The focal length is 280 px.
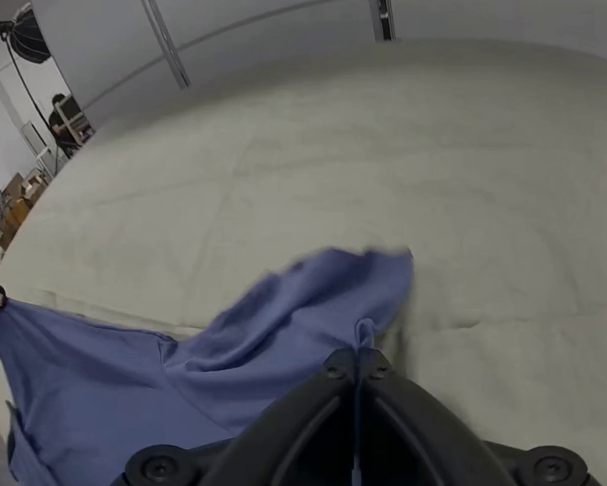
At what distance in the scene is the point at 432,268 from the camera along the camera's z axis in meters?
0.209

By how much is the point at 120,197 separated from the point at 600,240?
0.697 m

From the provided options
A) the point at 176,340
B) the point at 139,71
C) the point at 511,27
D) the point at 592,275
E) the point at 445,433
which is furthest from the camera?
the point at 139,71

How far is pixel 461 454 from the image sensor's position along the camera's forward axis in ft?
0.153

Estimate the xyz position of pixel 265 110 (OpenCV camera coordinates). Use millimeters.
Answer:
(-75, -237, 478)

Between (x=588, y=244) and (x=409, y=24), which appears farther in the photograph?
(x=409, y=24)

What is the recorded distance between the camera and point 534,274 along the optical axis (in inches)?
6.76

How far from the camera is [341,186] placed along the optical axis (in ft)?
0.966

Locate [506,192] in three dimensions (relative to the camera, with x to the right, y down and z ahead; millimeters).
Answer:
(196, -50, 223)

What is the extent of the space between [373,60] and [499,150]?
0.402 meters

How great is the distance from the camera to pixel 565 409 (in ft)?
0.361

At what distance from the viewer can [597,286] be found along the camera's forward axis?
5.56 inches

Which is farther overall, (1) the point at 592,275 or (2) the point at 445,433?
(1) the point at 592,275

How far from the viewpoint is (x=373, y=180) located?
286mm

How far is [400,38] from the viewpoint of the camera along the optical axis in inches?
35.13

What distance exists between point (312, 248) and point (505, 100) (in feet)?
1.196

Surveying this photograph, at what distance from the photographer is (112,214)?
442 millimetres

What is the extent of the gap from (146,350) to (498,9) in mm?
1393

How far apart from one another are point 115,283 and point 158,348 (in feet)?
0.533

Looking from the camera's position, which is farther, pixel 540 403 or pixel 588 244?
pixel 588 244

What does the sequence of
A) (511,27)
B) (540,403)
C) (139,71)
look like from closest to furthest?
(540,403) < (511,27) < (139,71)

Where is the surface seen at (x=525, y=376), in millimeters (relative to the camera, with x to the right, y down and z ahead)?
(145, 94, 137)

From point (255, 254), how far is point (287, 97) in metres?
0.354
